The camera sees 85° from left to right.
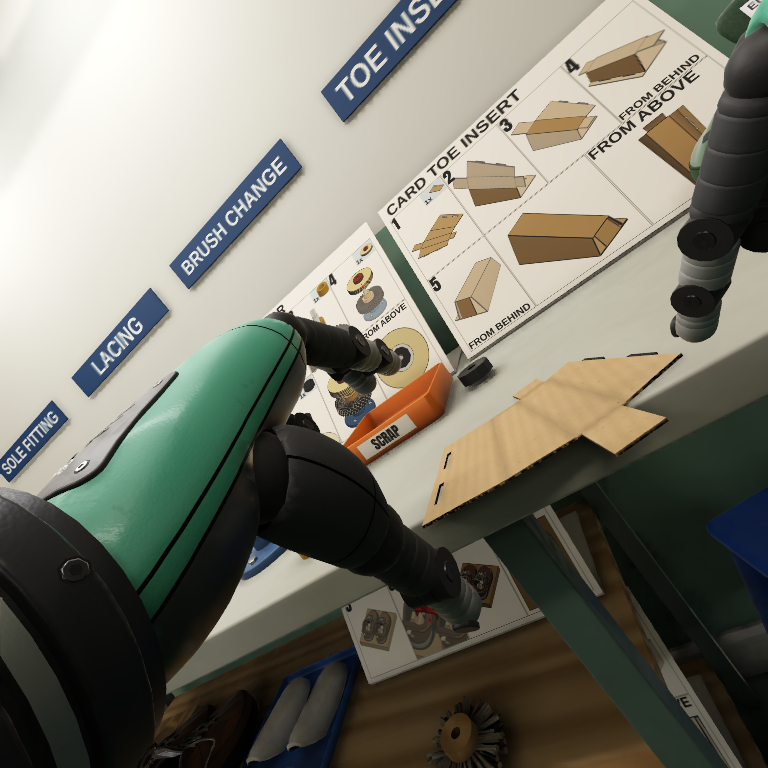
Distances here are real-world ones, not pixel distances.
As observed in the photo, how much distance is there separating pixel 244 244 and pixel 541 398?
27.37 inches

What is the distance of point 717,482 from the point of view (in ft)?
2.394

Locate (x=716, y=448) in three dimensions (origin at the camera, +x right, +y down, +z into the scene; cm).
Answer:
(56.8, 11.0, 71.4)

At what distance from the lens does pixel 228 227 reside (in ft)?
2.606

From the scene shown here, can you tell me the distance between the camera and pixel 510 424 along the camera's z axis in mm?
285

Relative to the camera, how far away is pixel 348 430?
64.5cm

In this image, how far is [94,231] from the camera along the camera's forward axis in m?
0.870

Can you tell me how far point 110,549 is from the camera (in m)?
0.066

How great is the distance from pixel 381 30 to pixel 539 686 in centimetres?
94.3

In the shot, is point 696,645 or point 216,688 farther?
point 216,688

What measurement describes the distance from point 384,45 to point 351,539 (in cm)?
78.2

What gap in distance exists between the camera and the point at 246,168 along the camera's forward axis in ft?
2.490

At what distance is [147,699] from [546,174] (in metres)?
0.637

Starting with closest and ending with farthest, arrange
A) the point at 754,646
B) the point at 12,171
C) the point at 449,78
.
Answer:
the point at 449,78 → the point at 754,646 → the point at 12,171

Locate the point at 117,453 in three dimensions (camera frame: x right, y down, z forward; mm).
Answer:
(-52, 14, 81)

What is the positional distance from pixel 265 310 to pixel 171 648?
812mm

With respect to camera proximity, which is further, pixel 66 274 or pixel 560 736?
pixel 66 274

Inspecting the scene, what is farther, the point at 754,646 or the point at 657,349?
the point at 754,646

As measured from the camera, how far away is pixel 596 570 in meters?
0.597

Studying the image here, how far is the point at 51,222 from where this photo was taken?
88.7 cm

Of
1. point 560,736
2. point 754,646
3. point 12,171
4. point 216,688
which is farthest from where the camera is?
point 216,688

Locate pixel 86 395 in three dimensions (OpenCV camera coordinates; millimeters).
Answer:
(-712, 28, 1000)

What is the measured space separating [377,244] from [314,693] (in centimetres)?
77.2
